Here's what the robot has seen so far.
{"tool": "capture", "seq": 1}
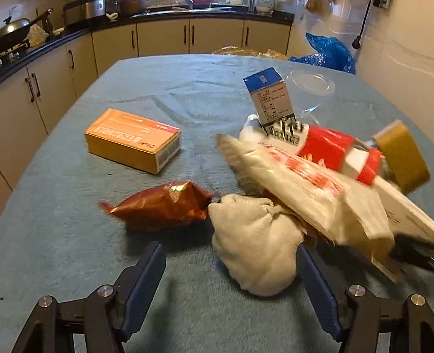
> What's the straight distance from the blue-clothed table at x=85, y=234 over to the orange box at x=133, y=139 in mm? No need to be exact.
96
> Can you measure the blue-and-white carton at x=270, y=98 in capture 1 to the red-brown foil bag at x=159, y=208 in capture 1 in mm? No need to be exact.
138
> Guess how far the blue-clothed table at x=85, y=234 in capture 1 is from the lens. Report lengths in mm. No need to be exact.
150
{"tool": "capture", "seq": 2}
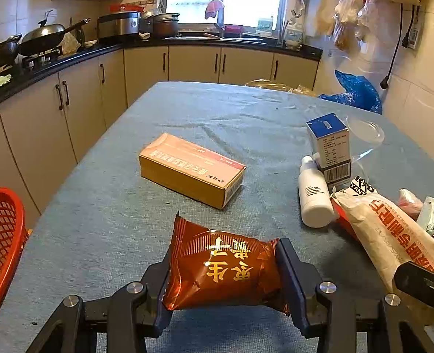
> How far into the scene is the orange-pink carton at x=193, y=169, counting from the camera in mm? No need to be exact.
206
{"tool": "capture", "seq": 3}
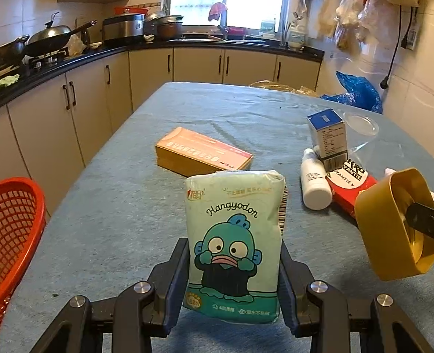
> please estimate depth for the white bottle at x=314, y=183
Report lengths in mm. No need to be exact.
205
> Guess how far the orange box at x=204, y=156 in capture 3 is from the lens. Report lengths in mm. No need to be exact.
233
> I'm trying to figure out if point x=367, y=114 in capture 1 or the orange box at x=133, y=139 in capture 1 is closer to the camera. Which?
orange box at x=133, y=139 in capture 1
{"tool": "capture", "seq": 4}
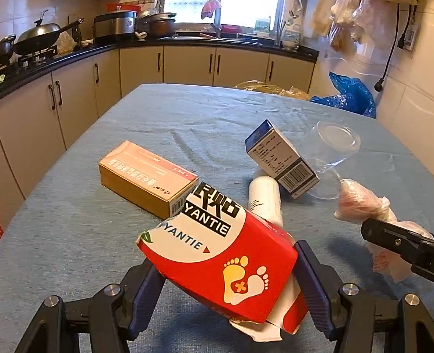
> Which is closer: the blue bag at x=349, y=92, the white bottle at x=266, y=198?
white bottle
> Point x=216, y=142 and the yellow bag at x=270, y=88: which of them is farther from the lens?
yellow bag at x=270, y=88
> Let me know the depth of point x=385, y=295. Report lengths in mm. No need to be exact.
136
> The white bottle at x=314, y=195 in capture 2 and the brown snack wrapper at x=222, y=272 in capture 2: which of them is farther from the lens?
white bottle
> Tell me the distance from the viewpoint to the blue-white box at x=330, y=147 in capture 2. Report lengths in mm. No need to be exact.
197
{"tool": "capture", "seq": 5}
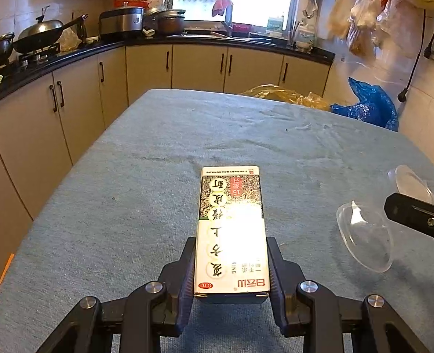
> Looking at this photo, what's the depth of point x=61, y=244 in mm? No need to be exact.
156
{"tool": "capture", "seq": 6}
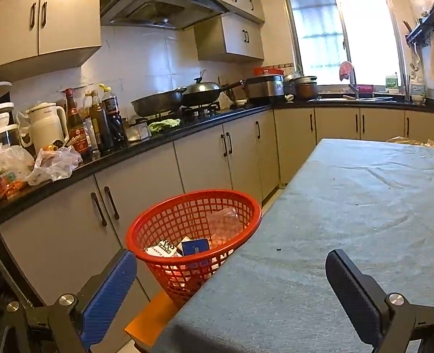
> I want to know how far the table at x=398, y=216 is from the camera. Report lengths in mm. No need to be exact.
235
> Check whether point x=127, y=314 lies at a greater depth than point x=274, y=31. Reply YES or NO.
NO
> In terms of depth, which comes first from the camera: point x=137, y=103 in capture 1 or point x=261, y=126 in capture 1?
point x=261, y=126 in capture 1
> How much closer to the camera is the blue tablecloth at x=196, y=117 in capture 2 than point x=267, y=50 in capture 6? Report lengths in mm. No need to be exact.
1742
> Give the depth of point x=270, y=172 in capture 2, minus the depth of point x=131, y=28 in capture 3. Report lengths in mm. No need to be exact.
-1062
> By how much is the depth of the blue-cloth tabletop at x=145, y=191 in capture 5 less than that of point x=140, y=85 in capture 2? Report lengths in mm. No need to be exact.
1314
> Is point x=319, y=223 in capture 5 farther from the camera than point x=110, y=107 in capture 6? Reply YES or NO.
NO
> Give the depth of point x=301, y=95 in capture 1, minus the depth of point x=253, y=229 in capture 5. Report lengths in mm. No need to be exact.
110
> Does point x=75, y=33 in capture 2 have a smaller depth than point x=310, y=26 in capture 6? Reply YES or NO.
YES
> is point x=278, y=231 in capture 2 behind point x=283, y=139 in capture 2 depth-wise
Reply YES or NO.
NO
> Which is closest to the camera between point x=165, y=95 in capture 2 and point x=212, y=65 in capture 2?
point x=165, y=95 in capture 2
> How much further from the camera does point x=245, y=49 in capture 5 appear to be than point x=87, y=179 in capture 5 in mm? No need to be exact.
1061
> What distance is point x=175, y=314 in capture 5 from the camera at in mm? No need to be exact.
67
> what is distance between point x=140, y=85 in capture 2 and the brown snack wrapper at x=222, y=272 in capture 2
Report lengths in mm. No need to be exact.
1723
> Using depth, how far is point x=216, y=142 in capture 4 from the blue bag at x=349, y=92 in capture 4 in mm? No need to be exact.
803
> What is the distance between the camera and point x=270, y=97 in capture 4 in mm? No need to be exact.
529
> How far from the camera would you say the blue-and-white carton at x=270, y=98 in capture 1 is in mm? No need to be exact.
193
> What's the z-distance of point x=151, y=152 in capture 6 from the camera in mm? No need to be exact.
870
